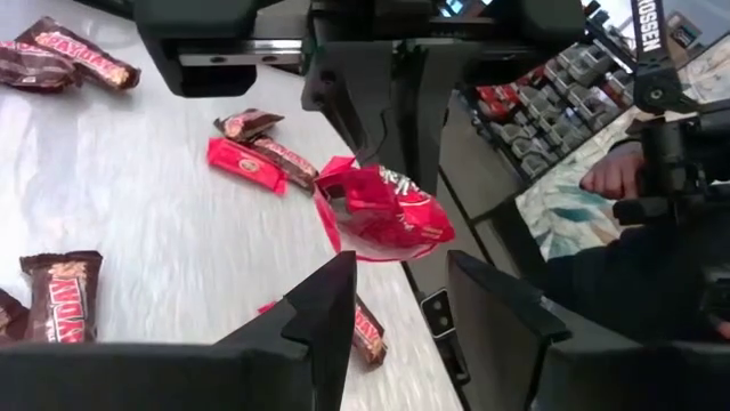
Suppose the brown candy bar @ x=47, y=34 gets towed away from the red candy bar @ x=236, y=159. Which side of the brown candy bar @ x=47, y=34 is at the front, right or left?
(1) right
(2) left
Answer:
(2) left
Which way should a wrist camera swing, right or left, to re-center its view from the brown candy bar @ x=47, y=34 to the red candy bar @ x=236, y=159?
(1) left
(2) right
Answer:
(2) right
